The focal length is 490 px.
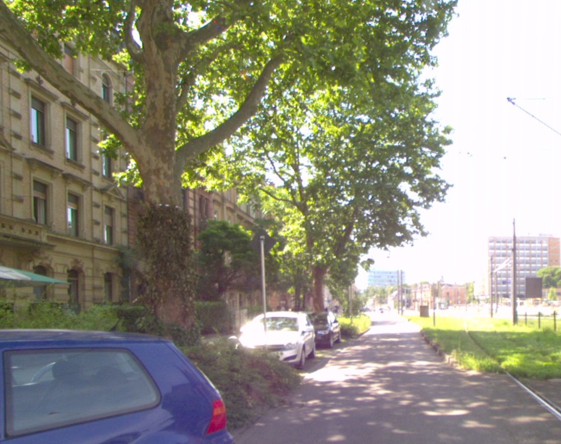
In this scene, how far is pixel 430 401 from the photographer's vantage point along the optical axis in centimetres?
778

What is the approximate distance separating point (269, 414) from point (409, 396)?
2.85 metres

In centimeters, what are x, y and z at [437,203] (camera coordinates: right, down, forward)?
(805, -98, 2394)

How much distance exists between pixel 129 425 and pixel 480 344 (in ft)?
54.8

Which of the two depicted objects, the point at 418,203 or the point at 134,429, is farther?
the point at 418,203

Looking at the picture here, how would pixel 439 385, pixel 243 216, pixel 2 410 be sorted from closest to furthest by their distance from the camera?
pixel 2 410 < pixel 439 385 < pixel 243 216

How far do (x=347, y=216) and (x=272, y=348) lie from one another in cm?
1412

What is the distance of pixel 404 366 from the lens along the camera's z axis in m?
12.7

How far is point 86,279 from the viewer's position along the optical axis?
2764 centimetres

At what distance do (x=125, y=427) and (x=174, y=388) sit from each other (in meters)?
0.37

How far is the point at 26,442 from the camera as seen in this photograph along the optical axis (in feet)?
9.17

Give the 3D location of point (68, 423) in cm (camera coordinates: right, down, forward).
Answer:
(-131, 130, 327)

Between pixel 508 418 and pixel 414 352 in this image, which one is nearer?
pixel 508 418

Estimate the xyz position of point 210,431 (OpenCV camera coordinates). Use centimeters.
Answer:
(-47, 148, 341)

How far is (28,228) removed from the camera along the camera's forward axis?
22360 mm

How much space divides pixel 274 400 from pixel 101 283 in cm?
2269

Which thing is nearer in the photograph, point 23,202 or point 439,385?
point 439,385

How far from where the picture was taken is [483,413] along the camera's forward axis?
6604 mm

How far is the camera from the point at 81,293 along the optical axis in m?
27.4

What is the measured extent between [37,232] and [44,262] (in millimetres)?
2409

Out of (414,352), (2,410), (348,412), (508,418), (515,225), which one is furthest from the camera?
(515,225)

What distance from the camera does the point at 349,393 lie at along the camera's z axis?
29.5 feet

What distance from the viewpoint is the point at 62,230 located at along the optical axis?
26.3m
